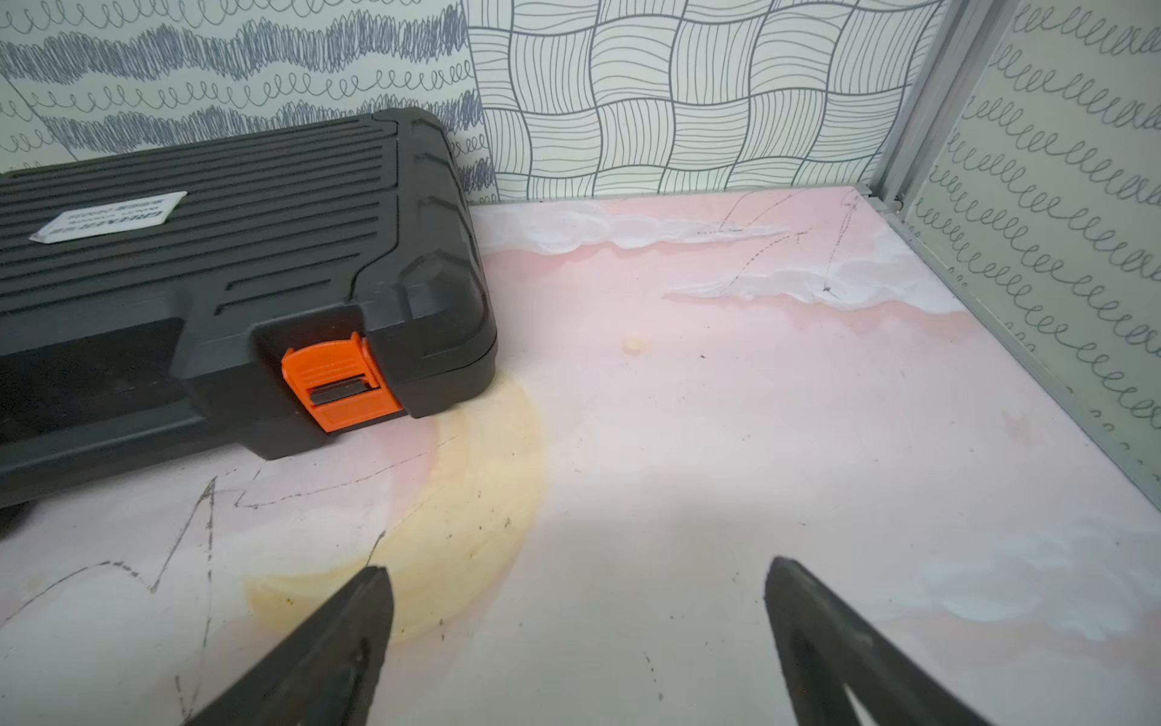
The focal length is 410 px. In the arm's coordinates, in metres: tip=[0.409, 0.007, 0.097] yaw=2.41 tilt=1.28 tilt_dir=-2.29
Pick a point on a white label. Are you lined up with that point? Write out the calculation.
White label: pixel (139, 213)
Where the gripper would land if lowered straight down: (586, 672)
Error right in the image ≈ -0.267 m
Error up in the image ≈ 0.197 m
Image right, in the arm's axes = (cos(yaw), sin(yaw)) = (cos(2.41), sin(2.41)) = (-0.744, 0.668)
Image up, in the arm's axes = (-sin(yaw), cos(yaw)) = (-0.668, -0.744)
Move = error right × image right + error up × image up = -0.267 × (-0.744, 0.668) + 0.197 × (-0.668, -0.744) = (0.067, -0.325) m
Target = tip + move = (0.409, 0.007) + (0.067, -0.325) = (0.476, -0.318) m
Distance to move = √(0.067² + (-0.325)²) = 0.332 m
Lined up (within 0.02 m)? 0.332 ≥ 0.02, so no
